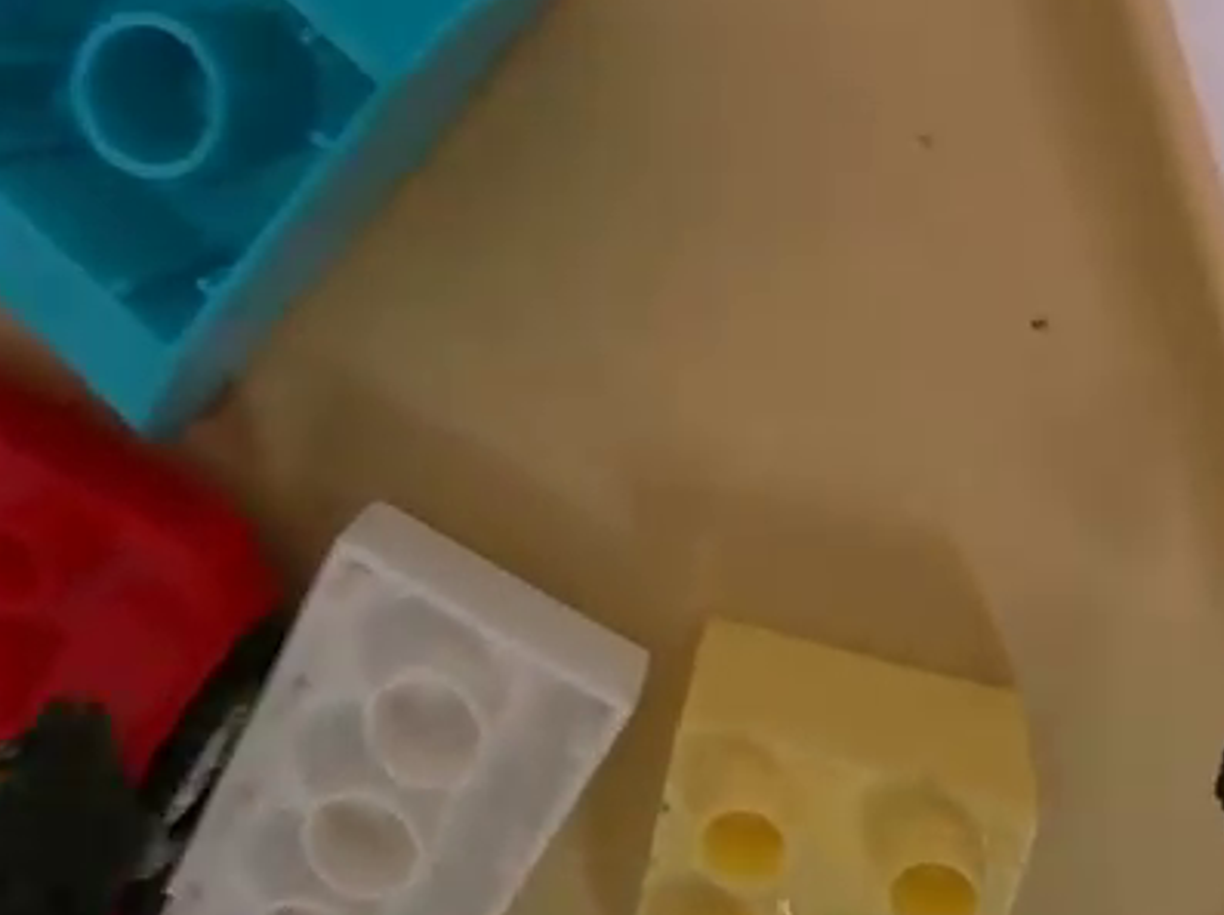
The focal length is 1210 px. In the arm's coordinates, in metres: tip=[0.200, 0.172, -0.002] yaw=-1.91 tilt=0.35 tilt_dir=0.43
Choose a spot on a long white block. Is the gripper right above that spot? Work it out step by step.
Long white block: at (386, 765)
Where the gripper would land: (715, 650)
Error right in the image ≈ -0.032 m
Error up in the image ≈ -0.012 m
Image right, in the arm's axes = (cos(yaw), sin(yaw)) = (cos(-1.91), sin(-1.91)) = (-0.333, -0.943)
Image up, in the arm's axes = (-sin(yaw), cos(yaw)) = (0.943, -0.333)
Move = error right * image right + error up * image up = -0.032 * (-0.333, -0.943) + (-0.012) * (0.943, -0.333) = (-0.001, 0.034) m
New position = tip + move = (0.200, 0.172) + (-0.001, 0.034) = (0.199, 0.206) m
Length of the move = sqrt((-0.001)^2 + 0.034^2) = 0.034 m
Lined up (within 0.02 m)? 0.034 >= 0.02, so no
